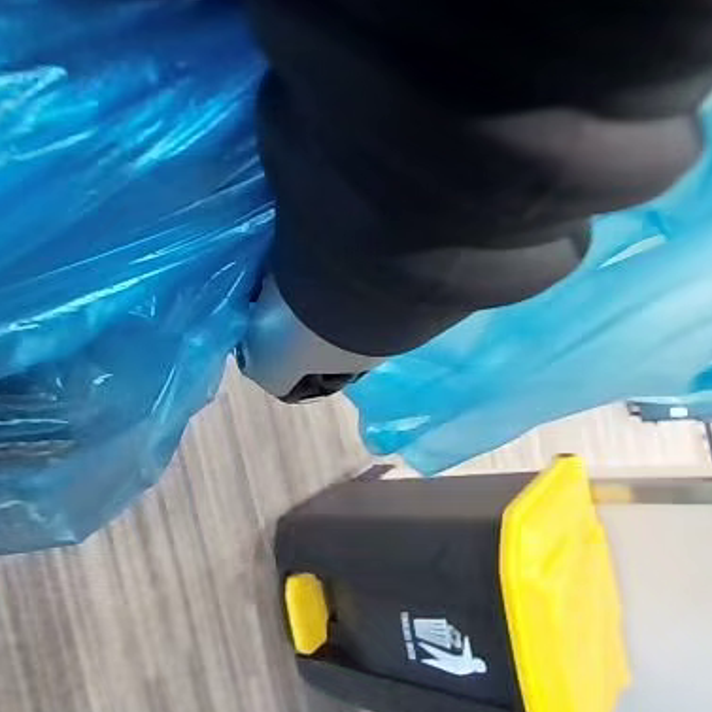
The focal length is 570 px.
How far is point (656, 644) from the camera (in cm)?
91.2
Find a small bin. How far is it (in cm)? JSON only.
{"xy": [450, 601], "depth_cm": 77.0}
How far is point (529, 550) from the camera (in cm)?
71.0
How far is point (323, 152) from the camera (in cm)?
7.0
